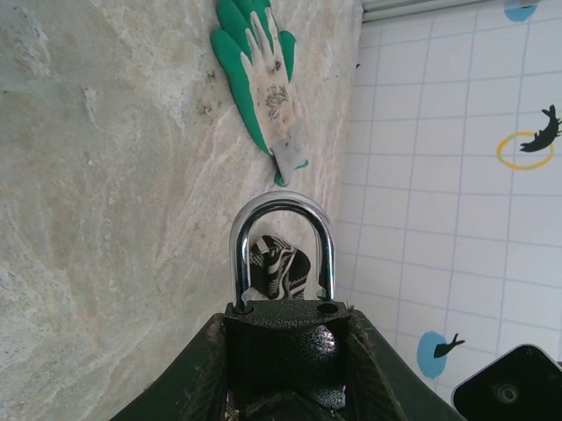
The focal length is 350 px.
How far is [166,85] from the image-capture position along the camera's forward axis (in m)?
0.273

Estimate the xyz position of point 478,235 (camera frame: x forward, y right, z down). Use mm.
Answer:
(608, 353, 41)

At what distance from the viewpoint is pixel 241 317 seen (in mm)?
92

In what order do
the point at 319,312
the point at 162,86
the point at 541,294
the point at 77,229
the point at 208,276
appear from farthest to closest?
1. the point at 541,294
2. the point at 208,276
3. the point at 162,86
4. the point at 77,229
5. the point at 319,312

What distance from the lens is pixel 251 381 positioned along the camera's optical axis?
0.301ft

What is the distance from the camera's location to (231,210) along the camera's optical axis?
36.3cm

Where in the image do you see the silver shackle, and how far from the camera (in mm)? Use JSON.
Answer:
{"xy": [281, 203], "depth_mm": 98}

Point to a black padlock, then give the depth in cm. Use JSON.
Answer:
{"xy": [281, 338], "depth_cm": 9.0}

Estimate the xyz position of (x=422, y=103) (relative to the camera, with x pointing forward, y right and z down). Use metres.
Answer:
(0.674, 0.281, -0.215)

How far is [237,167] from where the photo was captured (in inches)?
14.39

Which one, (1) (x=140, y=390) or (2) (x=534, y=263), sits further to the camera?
(2) (x=534, y=263)

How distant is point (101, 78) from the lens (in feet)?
0.742

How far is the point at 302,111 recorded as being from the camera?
48.1 cm

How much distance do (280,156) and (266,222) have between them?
82 millimetres

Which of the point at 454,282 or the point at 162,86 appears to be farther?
the point at 454,282

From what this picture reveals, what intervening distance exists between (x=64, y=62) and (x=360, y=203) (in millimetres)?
592

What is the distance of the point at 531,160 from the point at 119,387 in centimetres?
67.5

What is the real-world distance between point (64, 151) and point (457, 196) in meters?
0.622

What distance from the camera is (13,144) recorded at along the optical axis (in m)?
0.187
